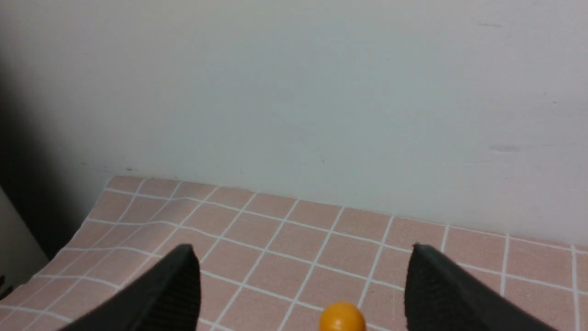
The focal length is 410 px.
closest to cam between the spot at (x=256, y=49) and the spot at (x=382, y=31)?
spot at (x=382, y=31)

Which is the more distant of the spot at (x=170, y=291) and the spot at (x=407, y=153)?
spot at (x=407, y=153)

Hey, which is nearer the camera, the spot at (x=489, y=82) or the spot at (x=302, y=144)?
spot at (x=489, y=82)

camera to the spot at (x=158, y=41) distance pls
Report lengths in centimetres. A rough figure will do.
38

